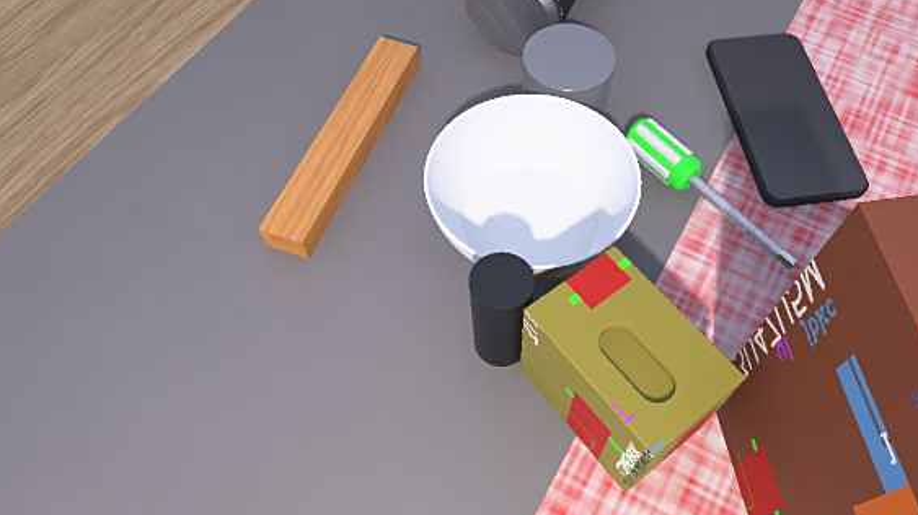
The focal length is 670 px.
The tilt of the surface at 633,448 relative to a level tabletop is 90 degrees.
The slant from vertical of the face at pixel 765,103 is 90 degrees.
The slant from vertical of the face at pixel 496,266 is 90 degrees.
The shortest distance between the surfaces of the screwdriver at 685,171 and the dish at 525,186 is 1.2 in.
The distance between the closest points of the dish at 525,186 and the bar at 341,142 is 2.3 in.
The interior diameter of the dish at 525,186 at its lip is 4.5 in.
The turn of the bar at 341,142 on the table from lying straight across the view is 68 degrees.
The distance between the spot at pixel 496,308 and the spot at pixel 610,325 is 2.0 in.
